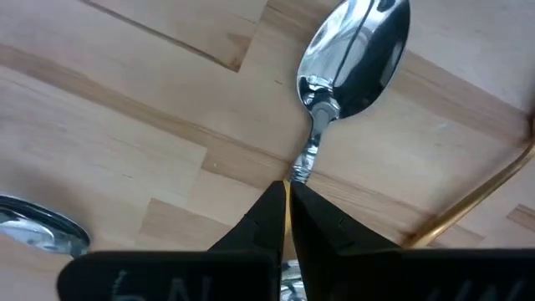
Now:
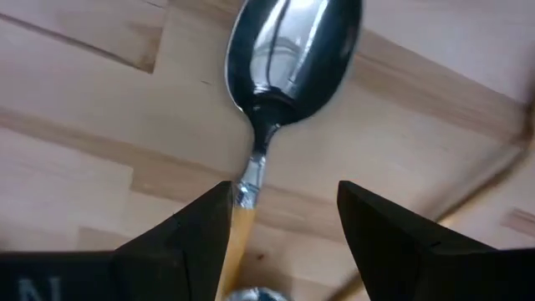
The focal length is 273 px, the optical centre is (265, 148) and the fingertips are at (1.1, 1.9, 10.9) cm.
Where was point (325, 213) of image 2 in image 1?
[358, 199]
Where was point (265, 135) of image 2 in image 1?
[320, 128]
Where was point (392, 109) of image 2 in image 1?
[420, 111]
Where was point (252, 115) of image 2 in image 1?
[312, 110]
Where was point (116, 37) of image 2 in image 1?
[215, 43]
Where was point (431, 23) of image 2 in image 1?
[455, 45]
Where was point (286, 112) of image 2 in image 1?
[339, 109]
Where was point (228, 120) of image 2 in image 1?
[291, 114]
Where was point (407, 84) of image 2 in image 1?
[434, 92]
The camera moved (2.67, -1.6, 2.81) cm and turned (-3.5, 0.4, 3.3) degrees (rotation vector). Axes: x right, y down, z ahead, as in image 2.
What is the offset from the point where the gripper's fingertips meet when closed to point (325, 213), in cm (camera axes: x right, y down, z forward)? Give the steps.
In image 1: (358, 199)
Lens distortion: small
With the camera's turn undone = (358, 199) rotated by (3.5, -0.4, -3.3) degrees = (357, 177)
Parallax in y = 177 - 213 = -36 px
Pixels from centre = 177 - 148 = 29 px
Depth = (focal length · move down - pixels from centre · move ahead) / parallax = (273 · (-1.6) - 29 · 2.81) / (-36) = (-436.8 - 81.49) / (-36) = -518.29 / (-36) = 14.4 cm
Right of the camera = (x - centre x) · depth / focal length = (325 - 265) · 14.4 / 273 = 3.2 cm
Down from the camera = (y - centre y) · depth / focal length = (213 - 148) · 14.4 / 273 = 3.4 cm
From the fingertips = (right, down, depth) - fingertips = (3.2, 3.4, 14.4) - (1.1, 1.9, 10.9) = (2.1, 1.5, 3.5) cm
Between the fingers? no
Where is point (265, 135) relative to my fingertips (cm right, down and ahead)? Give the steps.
In image 1: (320, 128)
Lens distortion: small
With the camera's turn undone = (320, 128) rotated by (3.5, -0.4, -3.3) degrees = (317, 108)
Parallax in x = 317 - 265 = 52 px
Pixels from centre = 317 - 265 = 52 px
Depth = (focal length · move right - pixels from centre · move ahead) / parallax = (273 · 2.67 - 52 · 2.81) / 52 = (728.91 - 146.12) / 52 = 582.79 / 52 = 11.2 cm
Right of the camera = (x - centre x) · depth / focal length = (265 - 265) · 11.2 / 273 = 0.0 cm
Down from the camera = (y - centre y) · depth / focal length = (135 - 148) · 11.2 / 273 = -0.5 cm
From the fingertips = (right, down, depth) - fingertips = (0.0, -0.5, 11.2) - (1.1, 1.9, 10.9) = (-1.1, -2.4, 0.3) cm
Between the fingers? no
